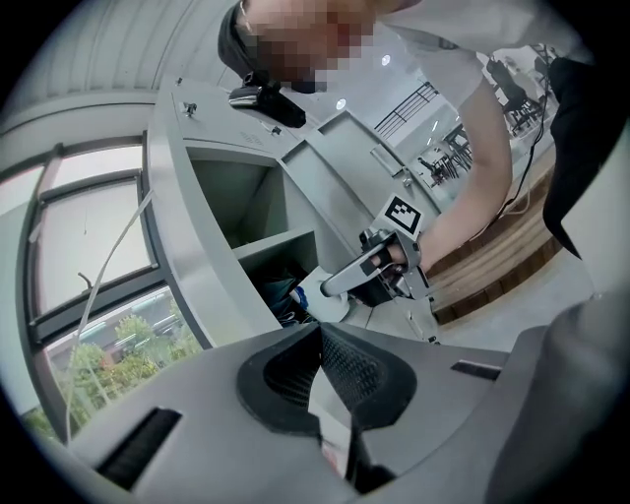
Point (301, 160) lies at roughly 14.2 inches from the camera.
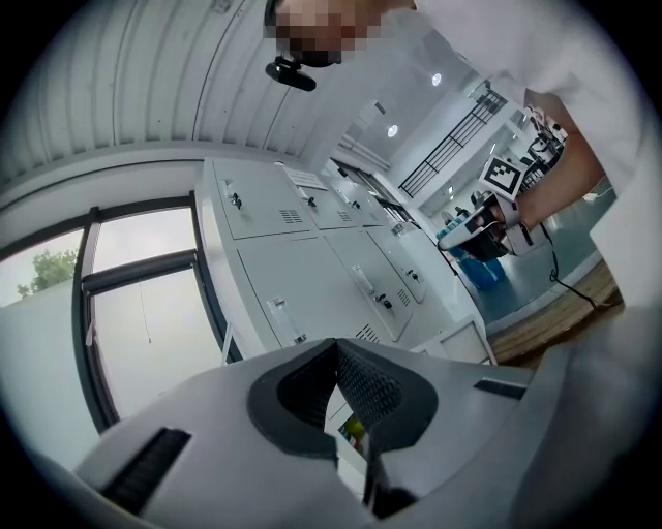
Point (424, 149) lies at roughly 170.6 inches from the camera.
